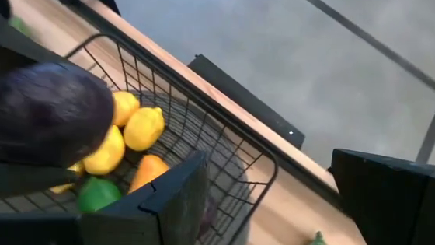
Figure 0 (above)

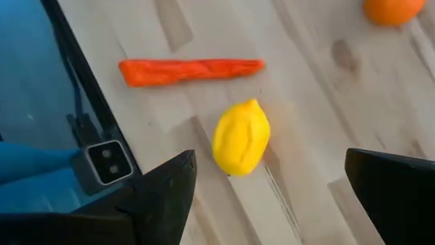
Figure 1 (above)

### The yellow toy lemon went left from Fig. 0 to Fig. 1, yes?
no

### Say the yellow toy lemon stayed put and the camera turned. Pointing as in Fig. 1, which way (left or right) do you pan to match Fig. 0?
right

